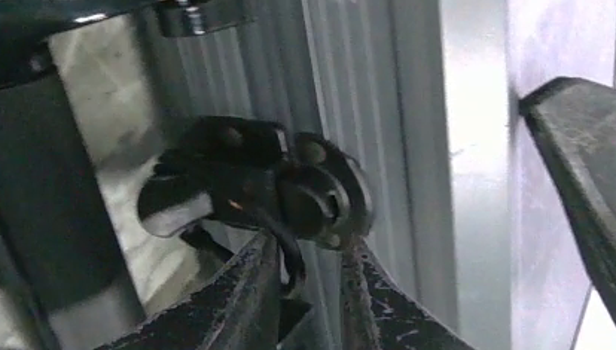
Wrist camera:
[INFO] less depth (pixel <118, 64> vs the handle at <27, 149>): The handle at <27, 149>.
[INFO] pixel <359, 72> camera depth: 13.9 cm.
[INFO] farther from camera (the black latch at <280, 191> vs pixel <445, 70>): The black latch at <280, 191>.
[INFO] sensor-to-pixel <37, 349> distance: 15.2 cm.
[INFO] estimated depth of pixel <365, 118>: 14.4 cm.
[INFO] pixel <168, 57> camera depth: 16.6 cm.
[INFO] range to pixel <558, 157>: 14.1 cm.
